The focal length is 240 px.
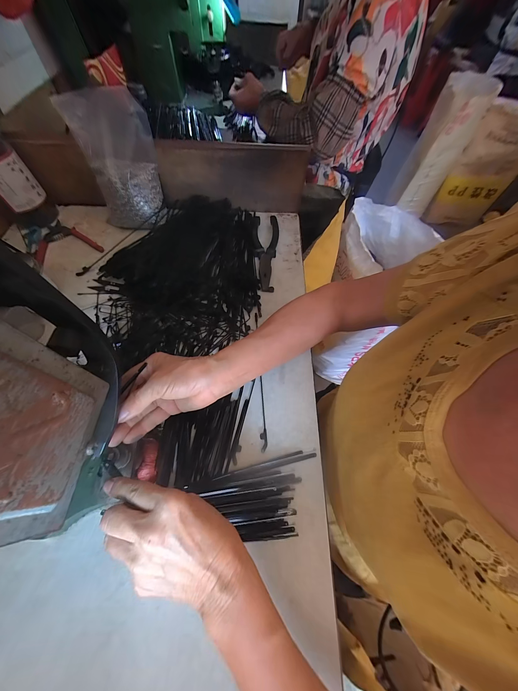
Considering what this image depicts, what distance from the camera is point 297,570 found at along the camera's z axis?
0.236 meters

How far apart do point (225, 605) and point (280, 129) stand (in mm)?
863

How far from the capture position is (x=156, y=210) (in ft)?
1.521

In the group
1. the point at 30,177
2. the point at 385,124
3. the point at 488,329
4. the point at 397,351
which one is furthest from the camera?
the point at 385,124

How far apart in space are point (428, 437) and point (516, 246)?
0.147 m

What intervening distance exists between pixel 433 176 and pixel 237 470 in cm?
183.4

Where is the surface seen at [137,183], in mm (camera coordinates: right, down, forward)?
(-224, -297, 432)

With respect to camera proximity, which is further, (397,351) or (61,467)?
(397,351)

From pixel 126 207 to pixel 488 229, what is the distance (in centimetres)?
53.0

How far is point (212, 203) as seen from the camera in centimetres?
50.1

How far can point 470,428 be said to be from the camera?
0.506 feet

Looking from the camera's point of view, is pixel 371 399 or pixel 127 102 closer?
pixel 371 399

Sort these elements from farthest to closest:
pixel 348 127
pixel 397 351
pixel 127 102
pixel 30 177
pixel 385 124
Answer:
pixel 385 124 → pixel 348 127 → pixel 30 177 → pixel 127 102 → pixel 397 351

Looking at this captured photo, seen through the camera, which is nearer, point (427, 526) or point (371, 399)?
point (427, 526)

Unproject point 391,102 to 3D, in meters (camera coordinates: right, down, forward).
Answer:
(0.328, -0.603, 0.585)

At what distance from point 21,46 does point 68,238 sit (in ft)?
1.683

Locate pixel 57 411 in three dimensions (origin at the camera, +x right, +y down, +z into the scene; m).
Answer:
(-0.110, 0.036, 0.129)

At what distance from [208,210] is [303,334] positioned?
362 mm

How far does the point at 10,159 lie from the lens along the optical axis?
40.1 centimetres

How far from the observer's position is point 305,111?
570 mm

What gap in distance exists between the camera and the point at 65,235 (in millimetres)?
472

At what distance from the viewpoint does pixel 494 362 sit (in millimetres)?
151

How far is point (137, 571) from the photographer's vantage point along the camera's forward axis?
6.49 inches
